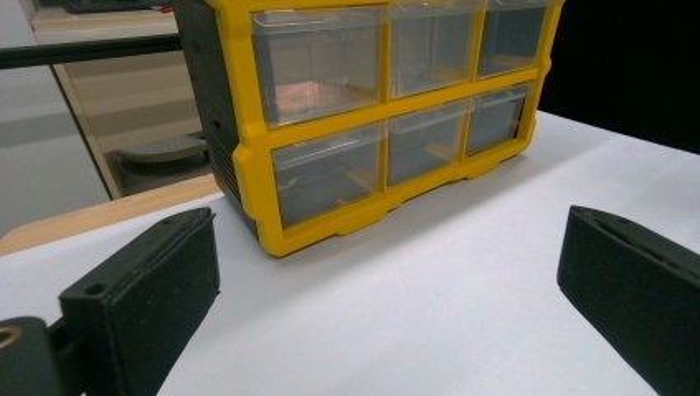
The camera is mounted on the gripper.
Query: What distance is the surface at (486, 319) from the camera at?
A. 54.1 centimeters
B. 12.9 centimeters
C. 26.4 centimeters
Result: C.
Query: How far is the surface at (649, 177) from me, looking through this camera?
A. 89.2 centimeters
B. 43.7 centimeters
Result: B.
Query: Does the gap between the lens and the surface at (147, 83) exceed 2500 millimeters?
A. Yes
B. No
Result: B.
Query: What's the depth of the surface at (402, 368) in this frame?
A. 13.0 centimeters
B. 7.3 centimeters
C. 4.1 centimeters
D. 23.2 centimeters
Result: D.
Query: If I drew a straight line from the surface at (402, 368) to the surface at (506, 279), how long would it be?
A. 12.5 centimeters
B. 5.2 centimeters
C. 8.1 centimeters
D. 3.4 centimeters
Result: A.
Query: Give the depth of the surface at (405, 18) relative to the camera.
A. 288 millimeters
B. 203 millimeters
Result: A.
